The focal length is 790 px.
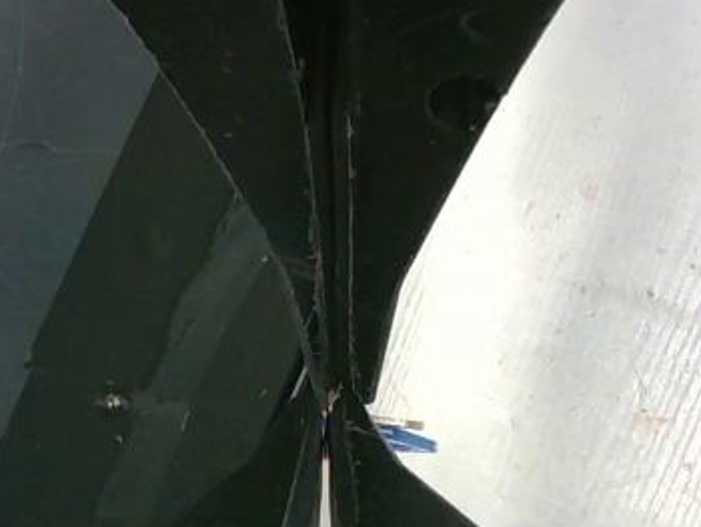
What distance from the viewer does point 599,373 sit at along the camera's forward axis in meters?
0.33

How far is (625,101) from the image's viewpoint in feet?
1.17

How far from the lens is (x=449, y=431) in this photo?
33.8 centimetres

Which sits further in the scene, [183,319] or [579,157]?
[183,319]

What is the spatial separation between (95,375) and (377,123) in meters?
0.33

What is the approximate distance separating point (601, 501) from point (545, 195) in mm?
134

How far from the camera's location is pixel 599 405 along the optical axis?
0.33 m

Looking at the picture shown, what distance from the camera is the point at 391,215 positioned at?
108 millimetres

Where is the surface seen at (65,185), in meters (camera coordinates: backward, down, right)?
(-0.416, -0.041, -0.150)

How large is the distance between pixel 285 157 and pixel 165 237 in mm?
304

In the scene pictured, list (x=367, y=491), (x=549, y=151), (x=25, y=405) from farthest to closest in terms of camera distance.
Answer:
(x=25, y=405)
(x=549, y=151)
(x=367, y=491)

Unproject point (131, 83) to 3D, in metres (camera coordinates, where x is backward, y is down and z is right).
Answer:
(-0.422, -0.095, -0.116)

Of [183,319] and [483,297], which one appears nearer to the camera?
[483,297]

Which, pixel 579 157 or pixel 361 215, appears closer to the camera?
pixel 361 215

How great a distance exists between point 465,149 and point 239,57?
0.096ft

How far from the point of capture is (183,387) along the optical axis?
372 millimetres

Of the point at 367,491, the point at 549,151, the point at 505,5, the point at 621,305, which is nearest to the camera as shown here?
the point at 505,5

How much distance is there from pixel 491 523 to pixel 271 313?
5.40 inches

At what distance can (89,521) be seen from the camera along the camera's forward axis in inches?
14.37

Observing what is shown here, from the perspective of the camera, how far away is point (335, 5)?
0.270ft

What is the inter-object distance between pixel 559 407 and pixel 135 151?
0.25 meters

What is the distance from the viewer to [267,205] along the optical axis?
11.0 centimetres

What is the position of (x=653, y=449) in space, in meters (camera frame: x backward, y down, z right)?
(-0.317, 0.076, 0.123)
